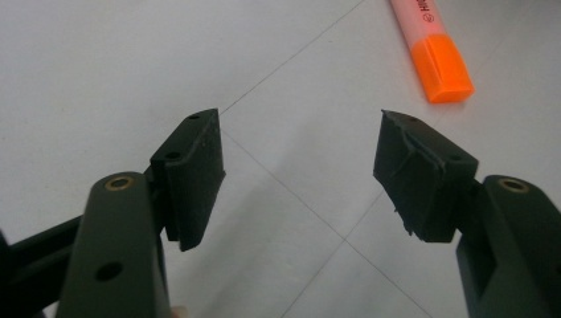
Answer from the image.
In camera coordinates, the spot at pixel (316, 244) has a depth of 5.2 in.
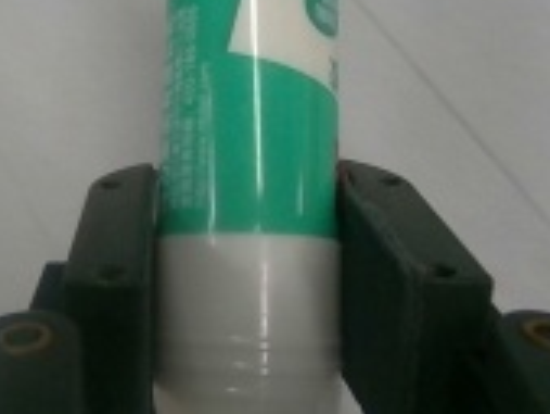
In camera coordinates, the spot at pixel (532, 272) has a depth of 6.0 in.
